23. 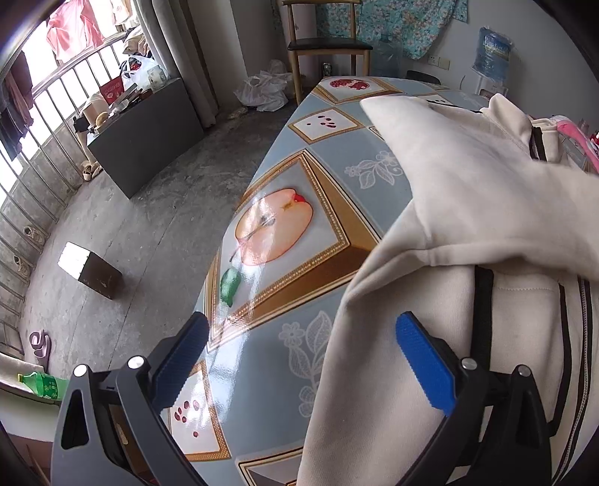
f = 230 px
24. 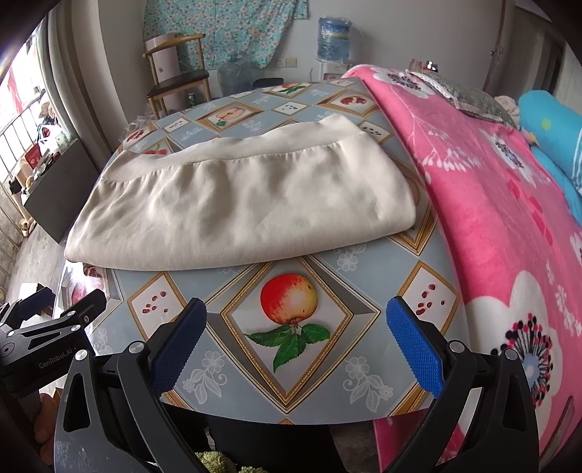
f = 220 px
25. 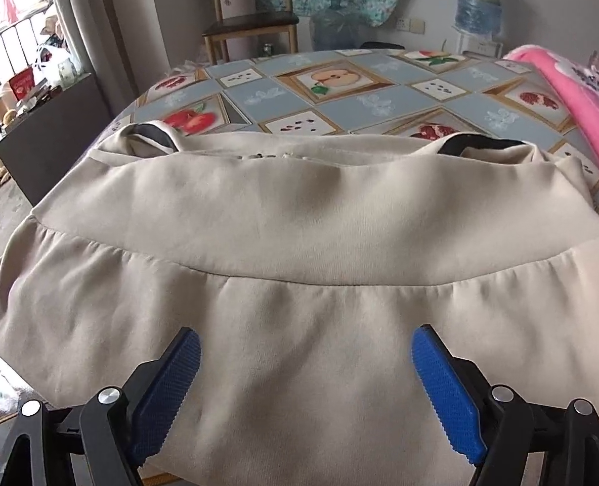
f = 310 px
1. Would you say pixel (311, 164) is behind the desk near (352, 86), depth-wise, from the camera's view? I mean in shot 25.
no
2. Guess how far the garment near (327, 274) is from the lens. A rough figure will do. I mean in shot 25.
approx. 15 cm
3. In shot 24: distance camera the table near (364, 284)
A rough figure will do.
approx. 21 cm
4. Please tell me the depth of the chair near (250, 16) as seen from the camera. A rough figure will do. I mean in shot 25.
approx. 114 cm
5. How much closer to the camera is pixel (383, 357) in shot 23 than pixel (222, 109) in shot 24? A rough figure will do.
37 cm
